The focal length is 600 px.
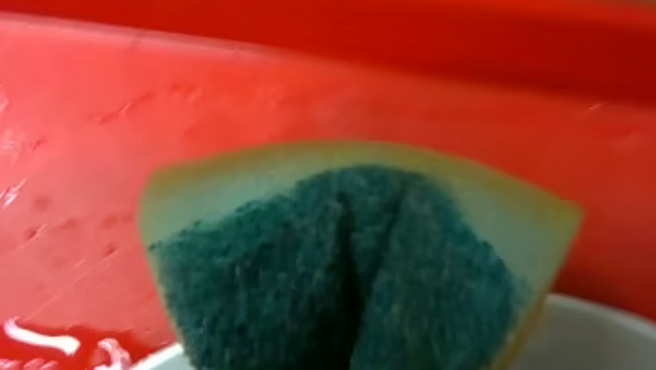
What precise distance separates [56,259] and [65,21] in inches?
1.99

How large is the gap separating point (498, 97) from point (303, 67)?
4.1 cm

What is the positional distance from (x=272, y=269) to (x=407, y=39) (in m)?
0.065

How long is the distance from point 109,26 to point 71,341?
0.215 ft

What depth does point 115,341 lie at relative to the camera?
117 millimetres

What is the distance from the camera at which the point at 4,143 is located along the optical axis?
4.99 inches

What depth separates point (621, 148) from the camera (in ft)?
0.407

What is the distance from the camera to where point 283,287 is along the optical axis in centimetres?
7.8

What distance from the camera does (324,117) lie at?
0.416ft

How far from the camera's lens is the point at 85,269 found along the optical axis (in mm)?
121

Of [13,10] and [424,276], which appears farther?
[13,10]

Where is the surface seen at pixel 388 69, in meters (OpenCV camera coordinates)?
(0.013, -0.024, 0.129)

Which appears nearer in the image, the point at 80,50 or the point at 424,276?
the point at 424,276

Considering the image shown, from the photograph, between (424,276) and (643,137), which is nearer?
(424,276)

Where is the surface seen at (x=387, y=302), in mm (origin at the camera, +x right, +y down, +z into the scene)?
(8, 15, 78)

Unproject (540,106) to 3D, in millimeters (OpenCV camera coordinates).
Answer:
(45, -16, 127)

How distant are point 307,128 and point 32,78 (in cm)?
5.9

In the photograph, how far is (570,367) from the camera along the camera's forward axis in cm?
10.8

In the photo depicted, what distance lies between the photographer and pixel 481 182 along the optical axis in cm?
12.0

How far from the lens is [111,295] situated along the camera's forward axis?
120 mm
